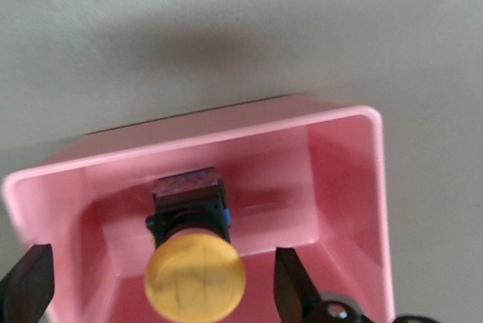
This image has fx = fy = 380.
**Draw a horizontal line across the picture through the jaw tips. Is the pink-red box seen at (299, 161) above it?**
Yes.

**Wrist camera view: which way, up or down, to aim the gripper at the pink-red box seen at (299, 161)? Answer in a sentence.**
In the gripper's camera frame, the direction toward the pink-red box seen at (299, 161) is up.

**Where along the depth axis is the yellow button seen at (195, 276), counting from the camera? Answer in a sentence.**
The picture puts the yellow button seen at (195, 276) at a depth of 0.142 m.

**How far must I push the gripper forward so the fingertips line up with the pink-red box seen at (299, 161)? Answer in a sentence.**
The gripper's remaining advance to be level with the pink-red box seen at (299, 161) is 0.059 m.

